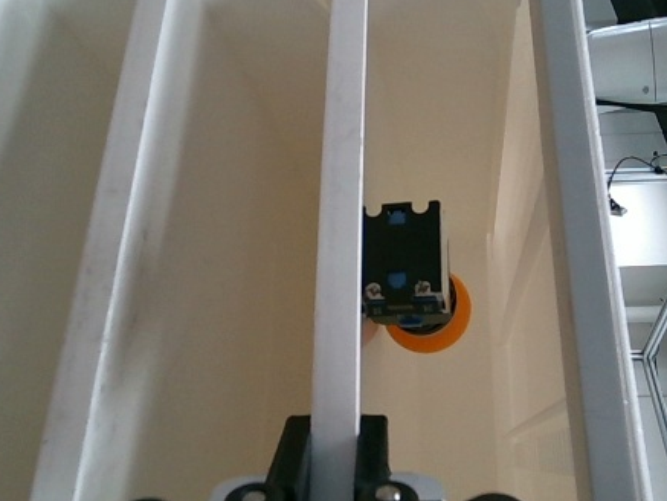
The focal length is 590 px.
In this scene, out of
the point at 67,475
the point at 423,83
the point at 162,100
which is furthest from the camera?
the point at 423,83

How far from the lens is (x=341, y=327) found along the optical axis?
0.152 metres

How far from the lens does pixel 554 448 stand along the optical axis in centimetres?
16.4

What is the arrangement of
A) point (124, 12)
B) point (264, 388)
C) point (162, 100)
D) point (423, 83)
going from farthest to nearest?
point (264, 388)
point (423, 83)
point (124, 12)
point (162, 100)

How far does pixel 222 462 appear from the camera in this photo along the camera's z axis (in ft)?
0.790

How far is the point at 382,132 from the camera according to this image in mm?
294

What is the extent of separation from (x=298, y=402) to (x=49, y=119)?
18.0 cm

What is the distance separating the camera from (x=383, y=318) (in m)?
0.201

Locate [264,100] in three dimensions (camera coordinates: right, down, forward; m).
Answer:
(-0.033, -0.073, 0.286)

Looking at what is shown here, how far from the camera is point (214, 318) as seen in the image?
237mm

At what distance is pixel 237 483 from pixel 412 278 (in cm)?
8.9

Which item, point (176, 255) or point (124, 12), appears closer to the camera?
point (176, 255)

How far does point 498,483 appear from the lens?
0.364 metres

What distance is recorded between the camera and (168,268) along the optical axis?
0.200 metres

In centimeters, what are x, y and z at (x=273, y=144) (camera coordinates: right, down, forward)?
(-3.1, -5.5, 30.8)

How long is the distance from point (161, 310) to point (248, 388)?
88 millimetres

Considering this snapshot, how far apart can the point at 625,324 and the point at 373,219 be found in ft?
0.293

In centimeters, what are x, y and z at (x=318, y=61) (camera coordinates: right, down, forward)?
(-0.7, -8.5, 26.3)

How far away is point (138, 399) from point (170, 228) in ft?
0.181

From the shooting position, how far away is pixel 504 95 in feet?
0.907

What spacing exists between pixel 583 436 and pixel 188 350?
13.7cm

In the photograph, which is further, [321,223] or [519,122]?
[519,122]

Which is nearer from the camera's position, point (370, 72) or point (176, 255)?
point (176, 255)
